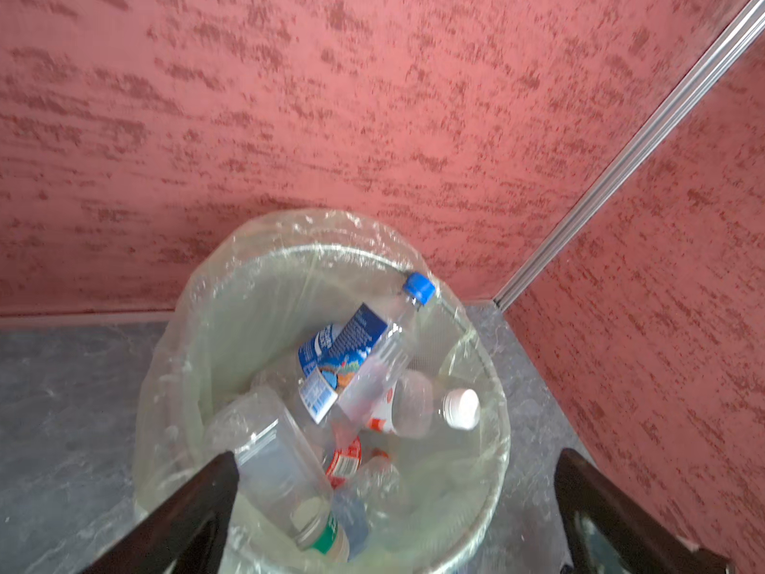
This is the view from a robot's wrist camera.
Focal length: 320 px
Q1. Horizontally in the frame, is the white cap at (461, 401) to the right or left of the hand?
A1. right

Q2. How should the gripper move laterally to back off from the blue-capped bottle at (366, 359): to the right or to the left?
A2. right

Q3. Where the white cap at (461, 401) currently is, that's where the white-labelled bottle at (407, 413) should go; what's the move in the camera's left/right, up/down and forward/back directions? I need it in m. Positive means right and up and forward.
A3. (0.048, 0.021, -0.028)

